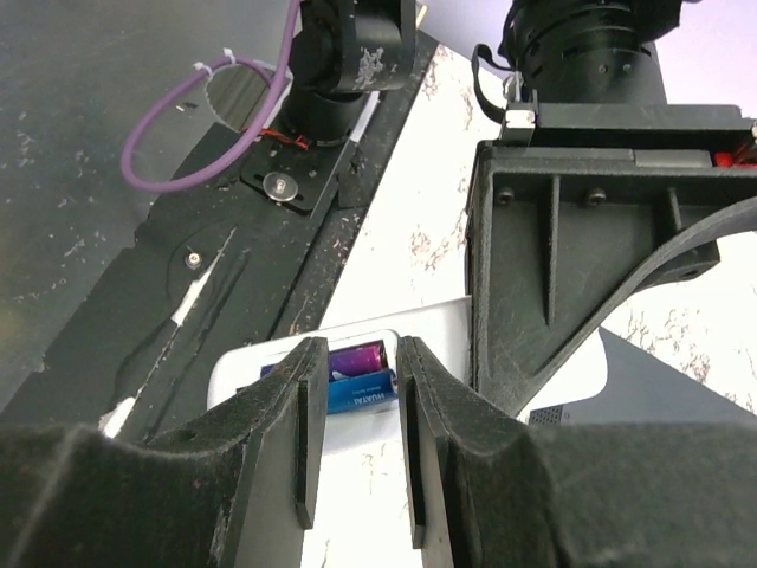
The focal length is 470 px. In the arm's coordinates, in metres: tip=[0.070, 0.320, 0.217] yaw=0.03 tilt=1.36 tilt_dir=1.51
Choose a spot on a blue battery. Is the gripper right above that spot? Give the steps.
Blue battery: pixel (361, 392)
Going straight down, the gripper lands at: (351, 358)
Offset right in the picture ≈ 0.004 m
Offset up in the picture ≈ -0.012 m
Picture right, in the arm's axes = (cos(yaw), sin(yaw)) = (cos(0.03), sin(0.03)) = (1.000, 0.030)
Picture up, in the arm's axes = (-sin(yaw), cos(yaw)) = (-0.030, 1.000)
Move = offset right * picture right + offset up * picture up = 0.004 * (1.000, 0.030) + (-0.012) * (-0.030, 1.000) = (0.004, -0.012) m
Goal = tip + move = (0.070, 0.320) + (0.004, -0.012) = (0.074, 0.308) m
Distance to move = sqrt(0.004^2 + (-0.012)^2) = 0.013 m
Lined up (within 0.02 m)? 0.013 < 0.02, so yes
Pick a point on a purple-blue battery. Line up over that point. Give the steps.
Purple-blue battery: pixel (358, 354)
Going straight down, the gripper lands at: (351, 358)
Offset right in the picture ≈ 0.003 m
Offset up in the picture ≈ 0.001 m
Picture right, in the arm's axes = (cos(yaw), sin(yaw)) = (cos(0.03), sin(0.03)) = (1.000, 0.030)
Picture up, in the arm's axes = (-sin(yaw), cos(yaw)) = (-0.030, 1.000)
Move = offset right * picture right + offset up * picture up = 0.003 * (1.000, 0.030) + 0.001 * (-0.030, 1.000) = (0.003, 0.001) m
Goal = tip + move = (0.070, 0.320) + (0.003, 0.001) = (0.073, 0.321) m
Distance to move = sqrt(0.003^2 + 0.001^2) = 0.003 m
Lined up to begin with (within 0.02 m)? 0.003 < 0.02, so yes
